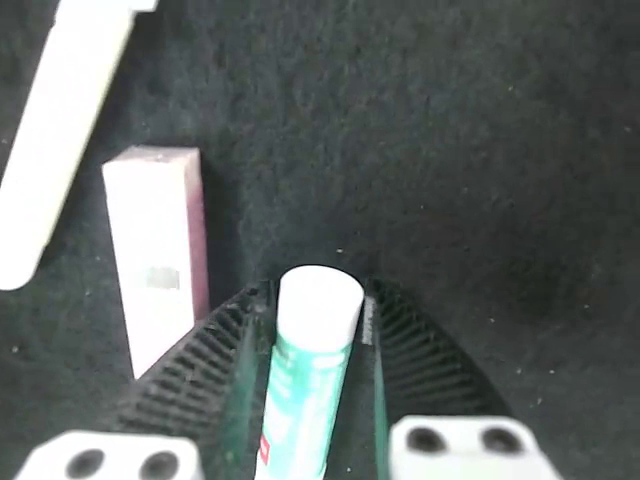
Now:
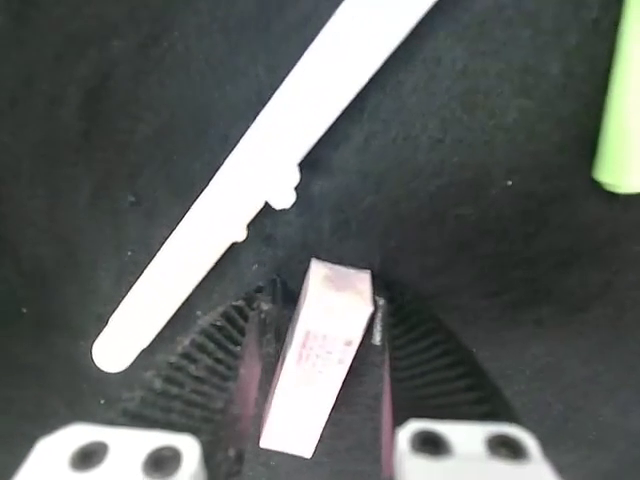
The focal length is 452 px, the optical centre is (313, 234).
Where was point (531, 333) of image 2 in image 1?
[487, 165]
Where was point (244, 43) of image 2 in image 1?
out of view
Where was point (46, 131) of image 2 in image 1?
out of view
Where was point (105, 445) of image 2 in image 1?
on the gripper
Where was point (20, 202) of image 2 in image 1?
out of view
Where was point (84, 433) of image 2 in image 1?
on the gripper
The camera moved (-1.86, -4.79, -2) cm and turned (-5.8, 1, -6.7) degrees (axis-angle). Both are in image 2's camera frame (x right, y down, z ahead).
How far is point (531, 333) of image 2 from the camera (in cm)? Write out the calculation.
Match in image 1: (487, 165)
Lens distortion: small
Corrected for the turn = (487, 165) rotated by (5.8, -1, 6.7) degrees = (491, 139)
Parallax in y = 139 - 333 = -194 px
Pixels from centre = 139 - 234 = -95 px
Depth = (focal length * move down - pixels from centre * move ahead) / parallax = (452 * (-4.79) - (-95) * (-2)) / (-194) = (-2165.08 - 190) / (-194) = -2355.08 / (-194) = 12.1 cm
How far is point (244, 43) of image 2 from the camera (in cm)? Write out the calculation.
Match in image 1: out of view, so can't triangulate
Estimated depth: about 9.2 cm
